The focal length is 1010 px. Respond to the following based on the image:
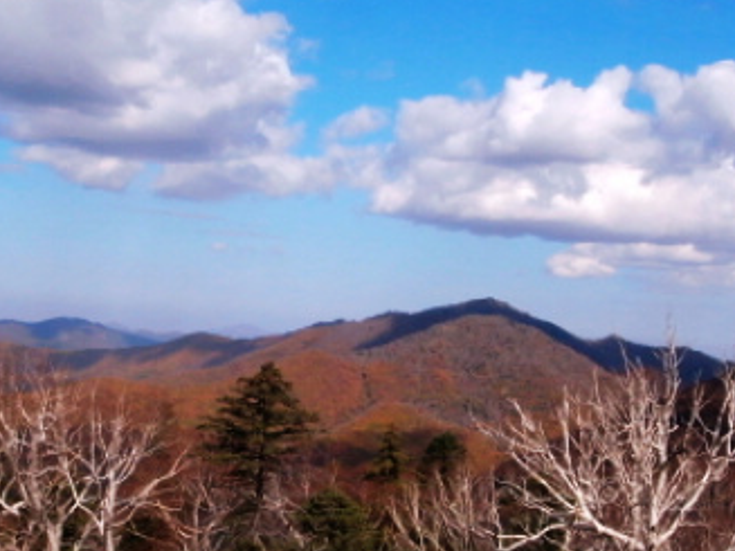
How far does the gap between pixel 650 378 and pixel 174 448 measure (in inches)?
1003

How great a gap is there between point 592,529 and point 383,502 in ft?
84.7

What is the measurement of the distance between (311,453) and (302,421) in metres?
48.5

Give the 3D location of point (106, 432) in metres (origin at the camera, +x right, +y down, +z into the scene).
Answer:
(-7.87, 4.80, 30.11)

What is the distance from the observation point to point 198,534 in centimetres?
3238

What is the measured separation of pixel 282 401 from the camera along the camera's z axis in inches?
1176

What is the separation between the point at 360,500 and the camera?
43.0 meters

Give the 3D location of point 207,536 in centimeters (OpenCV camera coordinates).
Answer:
(-569, 934, 3530)

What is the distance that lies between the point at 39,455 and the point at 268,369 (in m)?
8.37

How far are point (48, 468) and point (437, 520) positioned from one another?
694 inches

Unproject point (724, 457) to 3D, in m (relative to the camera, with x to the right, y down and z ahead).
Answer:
(6.62, 3.41, 18.46)

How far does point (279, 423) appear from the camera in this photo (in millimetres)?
29723

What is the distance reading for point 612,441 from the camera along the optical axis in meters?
19.7

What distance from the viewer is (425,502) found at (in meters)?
42.7

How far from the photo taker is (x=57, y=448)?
23100mm

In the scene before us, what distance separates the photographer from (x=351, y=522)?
34191mm

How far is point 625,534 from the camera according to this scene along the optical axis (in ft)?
63.9
